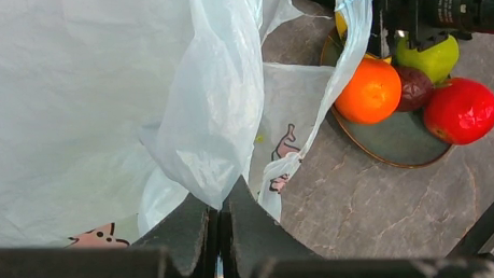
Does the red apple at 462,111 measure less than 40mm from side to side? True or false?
false
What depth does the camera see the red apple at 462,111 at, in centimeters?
48.1
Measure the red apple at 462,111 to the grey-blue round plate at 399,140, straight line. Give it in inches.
3.1
